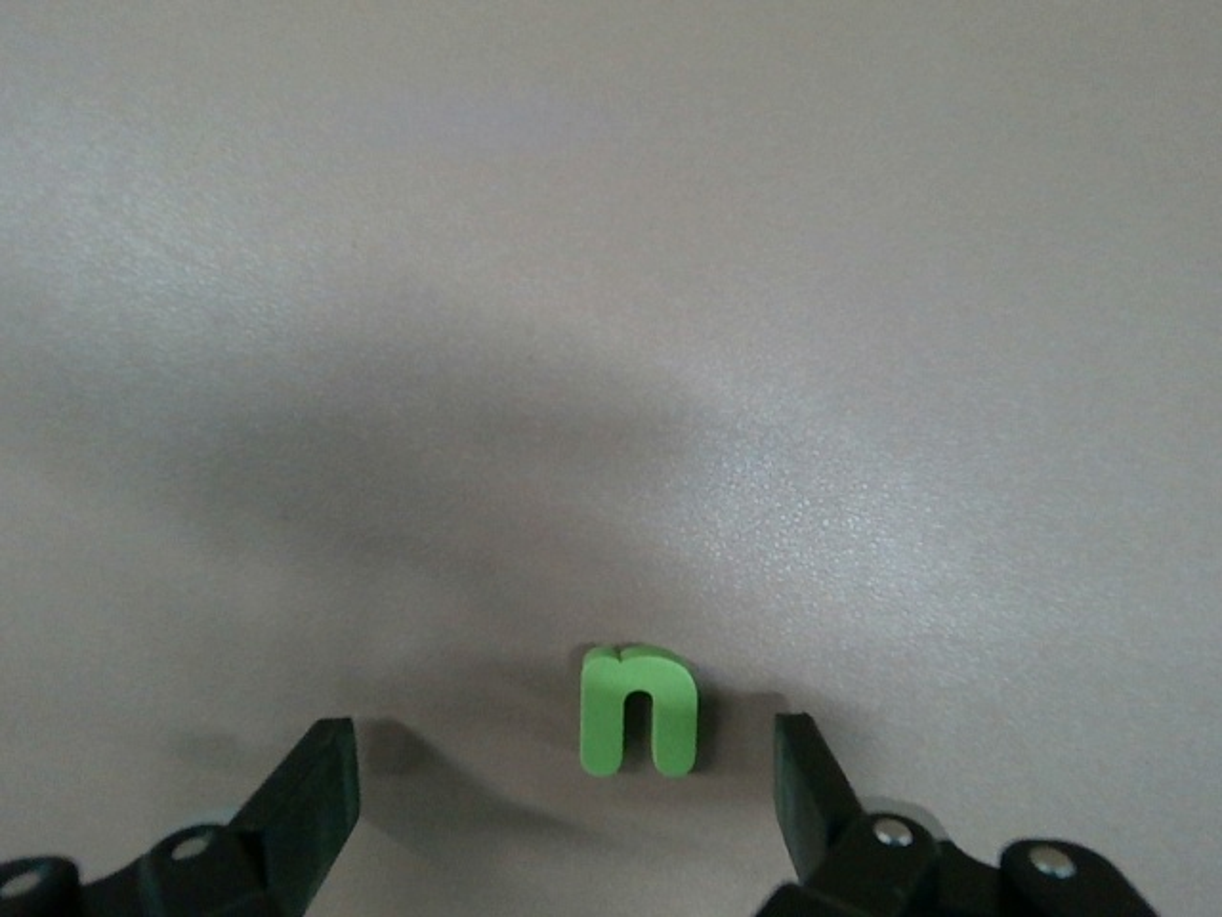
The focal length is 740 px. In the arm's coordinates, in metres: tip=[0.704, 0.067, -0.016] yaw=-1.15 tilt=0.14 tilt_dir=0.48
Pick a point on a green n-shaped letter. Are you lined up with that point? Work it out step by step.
Green n-shaped letter: pixel (646, 669)
Going straight down, the gripper lands at: (566, 730)
Error right in the image ≈ 0.017 m
Error up in the image ≈ 0.019 m
Image right, in the arm's axes = (cos(yaw), sin(yaw)) = (cos(-1.15), sin(-1.15)) = (0.408, -0.913)
Image up, in the arm's axes = (-sin(yaw), cos(yaw)) = (0.913, 0.408)
Move = error right * image right + error up * image up = 0.017 * (0.408, -0.913) + 0.019 * (0.913, 0.408) = (0.024, -0.008) m
Goal = tip + move = (0.704, 0.067) + (0.024, -0.008) = (0.728, 0.059) m
Length of the move = sqrt(0.024^2 + (-0.008)^2) = 0.025 m
Lined up (within 0.02 m)? 0.025 >= 0.02, so no
